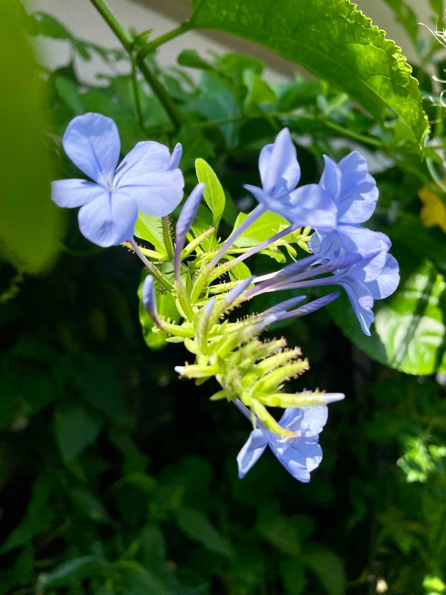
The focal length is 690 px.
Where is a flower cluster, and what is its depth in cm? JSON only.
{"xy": [216, 259], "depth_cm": 17.9}
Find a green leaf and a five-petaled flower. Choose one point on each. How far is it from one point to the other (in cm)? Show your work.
Green leaf: pixel (163, 310), depth ≈ 20.2 cm
Five-petaled flower: pixel (116, 184), depth ≈ 16.5 cm
Gap in the image plane ≈ 3.2 cm
Depth gap = 20.2 − 16.5 = 3.7 cm
Straight-line distance = √(gap in the image plane² + depth gap²) = √(3.2² + 3.7²) = 4.9 cm
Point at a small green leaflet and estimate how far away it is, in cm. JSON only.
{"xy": [211, 190], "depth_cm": 19.7}
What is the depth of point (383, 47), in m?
0.200
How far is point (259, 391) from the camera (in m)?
0.161
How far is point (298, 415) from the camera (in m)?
0.176
